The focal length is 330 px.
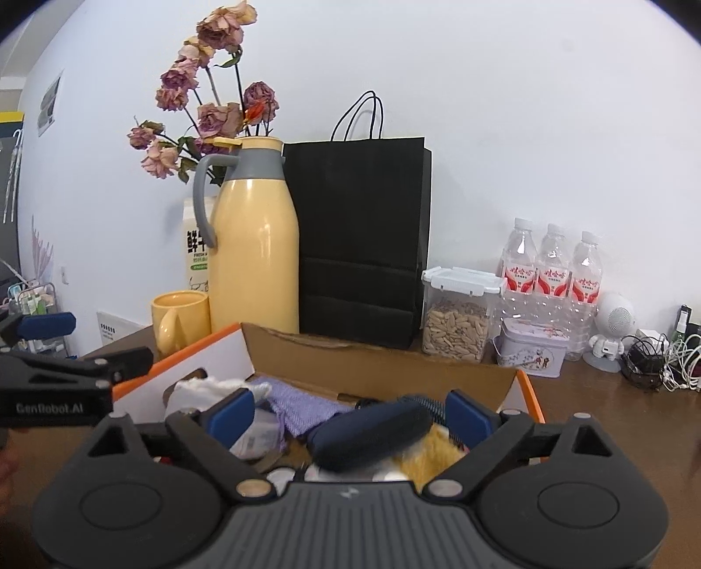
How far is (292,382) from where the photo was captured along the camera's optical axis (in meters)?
0.382

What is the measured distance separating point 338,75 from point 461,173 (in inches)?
12.54

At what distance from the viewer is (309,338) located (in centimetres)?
36.1

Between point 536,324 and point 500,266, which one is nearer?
point 536,324

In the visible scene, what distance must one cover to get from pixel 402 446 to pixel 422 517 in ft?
0.405

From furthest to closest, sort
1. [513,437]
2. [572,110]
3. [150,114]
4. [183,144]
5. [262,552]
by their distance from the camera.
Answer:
[150,114] > [183,144] > [572,110] > [513,437] > [262,552]

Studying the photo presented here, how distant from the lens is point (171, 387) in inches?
10.63

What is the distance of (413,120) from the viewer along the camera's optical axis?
1.667 ft

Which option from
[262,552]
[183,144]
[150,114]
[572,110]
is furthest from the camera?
[150,114]

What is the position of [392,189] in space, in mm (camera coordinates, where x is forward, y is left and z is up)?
(453, -60, 187)

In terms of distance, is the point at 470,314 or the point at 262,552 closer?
the point at 262,552

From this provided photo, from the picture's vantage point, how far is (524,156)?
461 mm

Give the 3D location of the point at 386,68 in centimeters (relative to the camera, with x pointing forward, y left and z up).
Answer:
(48.8, -6.6, 47.6)

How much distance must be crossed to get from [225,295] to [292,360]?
14.4cm

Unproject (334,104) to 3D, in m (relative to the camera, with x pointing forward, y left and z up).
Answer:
(0.543, 0.035, 0.417)

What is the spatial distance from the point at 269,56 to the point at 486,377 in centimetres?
76.6

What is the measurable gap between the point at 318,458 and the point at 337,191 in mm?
427

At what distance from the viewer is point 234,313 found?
43.2 cm

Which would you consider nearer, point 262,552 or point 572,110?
point 262,552

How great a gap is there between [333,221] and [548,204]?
1.239 ft

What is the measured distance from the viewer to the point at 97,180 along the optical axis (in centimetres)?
85.6

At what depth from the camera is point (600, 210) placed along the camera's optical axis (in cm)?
43.4

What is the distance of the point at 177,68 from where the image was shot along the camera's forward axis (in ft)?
1.128
